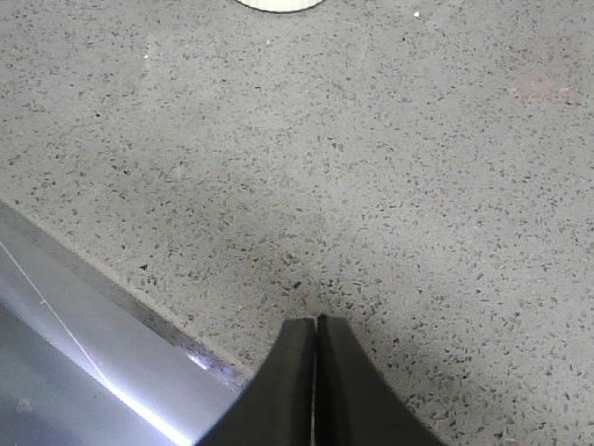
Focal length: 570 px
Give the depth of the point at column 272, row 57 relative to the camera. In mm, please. Estimated at 316 mm.
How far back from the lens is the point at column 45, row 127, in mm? Looks like 281 mm.
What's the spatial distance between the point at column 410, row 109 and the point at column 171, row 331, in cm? My estimate is 17 cm.
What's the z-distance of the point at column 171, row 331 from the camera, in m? Around 0.23 m.
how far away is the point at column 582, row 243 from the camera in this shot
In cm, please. I'd estimate 26 cm.
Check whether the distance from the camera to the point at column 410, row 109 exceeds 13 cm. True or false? True.
